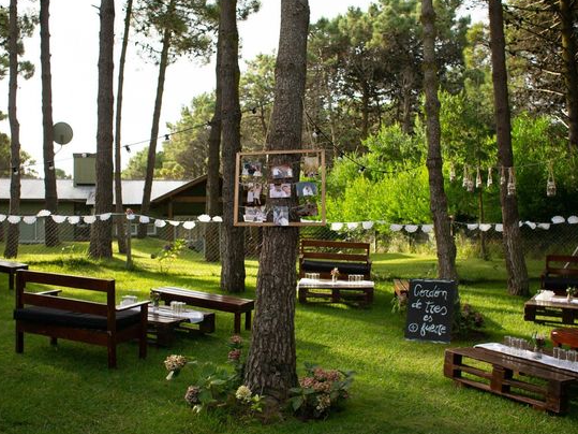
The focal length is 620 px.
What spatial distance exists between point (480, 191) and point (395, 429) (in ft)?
46.8

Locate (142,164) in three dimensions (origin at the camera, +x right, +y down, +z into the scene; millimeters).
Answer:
(-16905, -5978, 71145)

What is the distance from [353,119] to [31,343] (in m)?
31.8

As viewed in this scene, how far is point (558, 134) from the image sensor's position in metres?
23.5

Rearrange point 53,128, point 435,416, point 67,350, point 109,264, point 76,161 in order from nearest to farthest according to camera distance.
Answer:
point 435,416
point 67,350
point 109,264
point 53,128
point 76,161

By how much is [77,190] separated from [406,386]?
3027 cm

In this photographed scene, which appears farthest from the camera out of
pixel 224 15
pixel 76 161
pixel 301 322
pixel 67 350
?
pixel 76 161

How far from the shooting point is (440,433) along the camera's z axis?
16.5 feet

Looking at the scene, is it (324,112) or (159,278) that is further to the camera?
(324,112)

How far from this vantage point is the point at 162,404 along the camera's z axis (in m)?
5.46

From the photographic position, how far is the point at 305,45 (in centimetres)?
559

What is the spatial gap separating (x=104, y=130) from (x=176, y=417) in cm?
1151

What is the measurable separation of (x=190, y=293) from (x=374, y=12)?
96.8ft

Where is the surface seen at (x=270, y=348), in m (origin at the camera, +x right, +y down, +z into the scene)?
(-0.16, 1.14, 5.36)

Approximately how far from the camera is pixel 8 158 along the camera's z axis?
52135mm

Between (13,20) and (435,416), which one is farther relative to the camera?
(13,20)

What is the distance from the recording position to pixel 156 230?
31.0 m

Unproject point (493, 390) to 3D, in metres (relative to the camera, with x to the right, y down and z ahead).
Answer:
(2.01, 1.70, 6.09)

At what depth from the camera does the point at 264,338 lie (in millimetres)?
5372

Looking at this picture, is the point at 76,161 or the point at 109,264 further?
the point at 76,161

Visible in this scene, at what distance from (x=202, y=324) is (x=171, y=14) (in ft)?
53.1

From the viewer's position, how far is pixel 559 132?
940 inches

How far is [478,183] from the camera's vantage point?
14.2 metres
